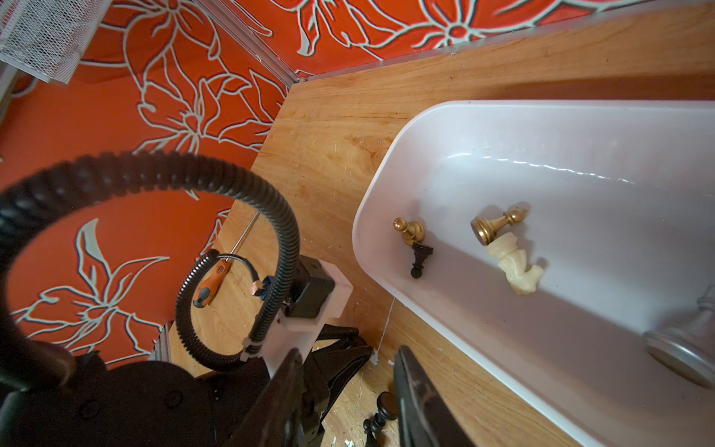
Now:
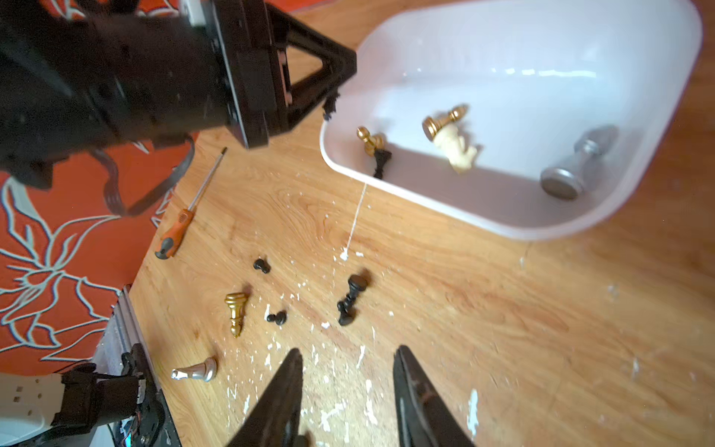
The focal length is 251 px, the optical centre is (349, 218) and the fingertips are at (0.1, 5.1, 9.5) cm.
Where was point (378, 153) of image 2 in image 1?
[416, 247]
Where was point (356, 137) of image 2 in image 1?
[393, 228]
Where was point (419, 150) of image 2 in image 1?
[467, 251]
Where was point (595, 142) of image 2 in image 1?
out of view
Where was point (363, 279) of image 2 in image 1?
[394, 398]
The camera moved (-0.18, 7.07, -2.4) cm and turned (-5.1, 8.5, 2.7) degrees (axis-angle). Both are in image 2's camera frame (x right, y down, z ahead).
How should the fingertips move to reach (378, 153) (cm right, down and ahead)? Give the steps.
Match in image 1: (416, 247)
Lens distortion: small, but non-square pixels can throw off triangulation
Estimated depth: about 28.3 cm
Right of the camera: about 3.2 cm
Down from the camera: about -6.8 cm
From the fingertips = (right, down, depth) - fingertips = (3.2, -6.8, 28.3) - (0.1, 5.1, 9.5) = (3.1, -11.9, 18.8) cm
Between the fingers? no
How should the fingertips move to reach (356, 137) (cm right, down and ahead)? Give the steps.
Match in image 1: (393, 228)
Lens distortion: small, but non-square pixels can throw off triangulation
Estimated depth: about 30.3 cm
Right of the camera: about 0.9 cm
Down from the camera: about -9.0 cm
From the fingertips = (right, down, depth) - fingertips = (0.9, -9.0, 30.3) - (0.1, 5.1, 9.5) = (0.8, -14.1, 20.8) cm
Between the fingers? no
